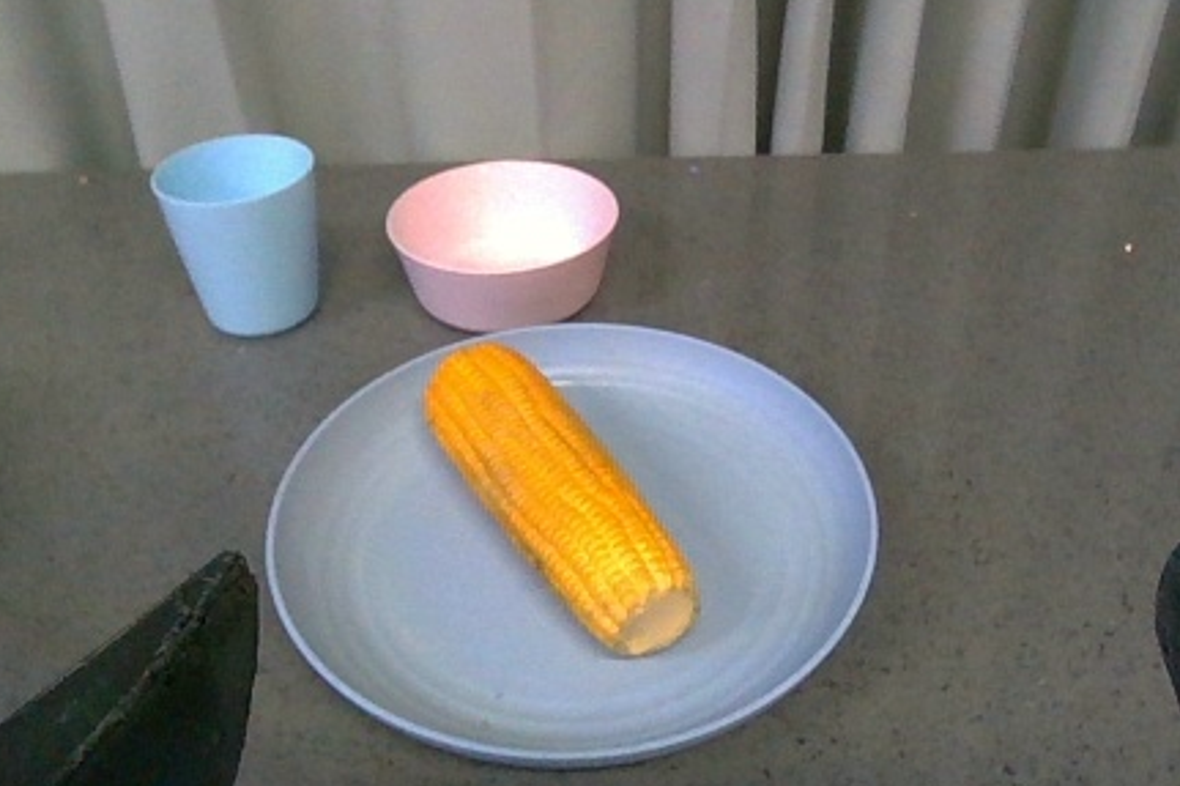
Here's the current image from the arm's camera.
1. Any idea how wide the corn is (inches)? No need to be exact.
about 2 in
2. How far do you reckon the corn at x=507, y=428 is from the plate at x=409, y=601 (inches)? No need to be exact.
about 3 in
3. From this vantage point, how far off is the plate (inches)? No need to be exact.
about 16 in
4. Range to the corn (inches)? No need to be exact.
about 16 in
